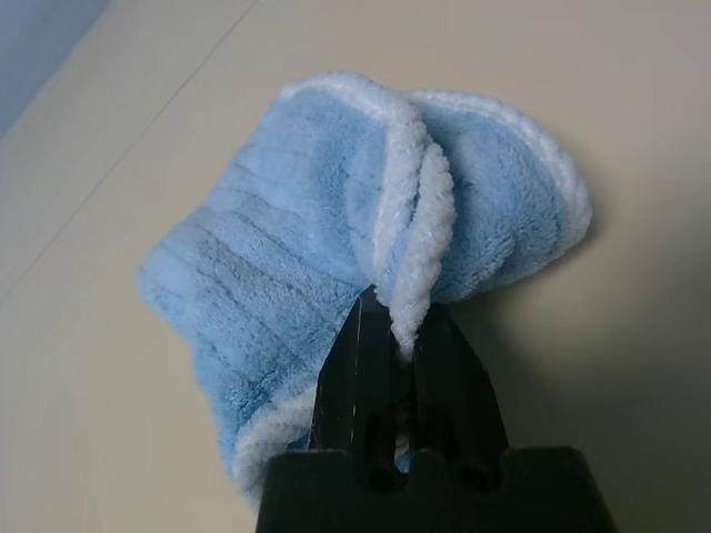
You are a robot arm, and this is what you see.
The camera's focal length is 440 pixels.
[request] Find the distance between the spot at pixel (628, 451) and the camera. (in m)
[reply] About 0.105 m from the camera.
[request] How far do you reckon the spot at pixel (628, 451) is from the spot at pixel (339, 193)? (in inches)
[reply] About 3.9 in, straight-line.
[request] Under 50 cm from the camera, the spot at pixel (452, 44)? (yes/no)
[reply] yes
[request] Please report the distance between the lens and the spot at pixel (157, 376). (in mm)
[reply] Estimated at 219 mm.
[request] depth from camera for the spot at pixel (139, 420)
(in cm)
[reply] 21.2 cm, roughly.
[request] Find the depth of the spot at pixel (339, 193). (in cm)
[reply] Around 12.6 cm.
